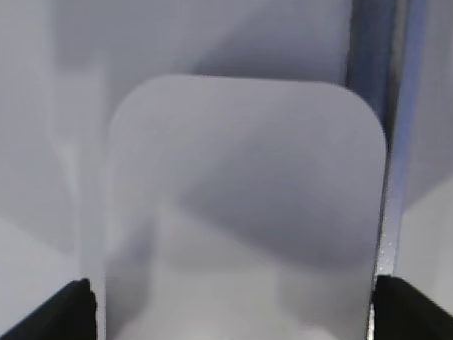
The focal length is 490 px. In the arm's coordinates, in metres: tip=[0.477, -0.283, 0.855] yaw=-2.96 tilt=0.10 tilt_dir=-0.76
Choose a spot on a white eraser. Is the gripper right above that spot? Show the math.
White eraser: pixel (244, 283)
Where the gripper would land: (231, 308)
Gap right in the picture ~ 0.003 m
Gap up in the picture ~ 0.010 m
Picture right, in the arm's axes = (cos(yaw), sin(yaw)) = (cos(-2.96), sin(-2.96)) = (-0.984, -0.181)
Picture up, in the arm's axes = (-sin(yaw), cos(yaw)) = (0.181, -0.984)
Move = gap right * picture right + gap up * picture up = 0.003 * (-0.984, -0.181) + 0.010 * (0.181, -0.984) = (-0.001, -0.010) m
Target = tip + move = (0.477, -0.283) + (-0.001, -0.010) = (0.476, -0.293) m
Distance to move = sqrt((-0.001)**2 + (-0.010)**2) = 0.010 m
Lined up (within 0.02 m)? 0.010 < 0.02, so yes
